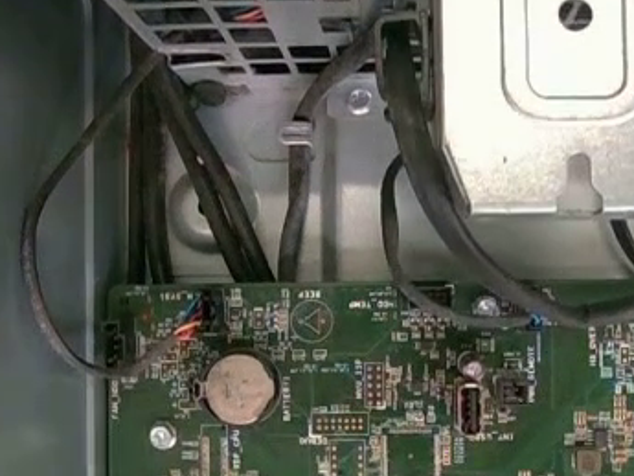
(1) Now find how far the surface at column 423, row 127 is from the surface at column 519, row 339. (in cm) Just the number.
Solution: 8.9
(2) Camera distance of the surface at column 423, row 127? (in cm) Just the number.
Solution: 14.1
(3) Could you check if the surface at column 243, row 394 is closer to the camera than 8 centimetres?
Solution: no
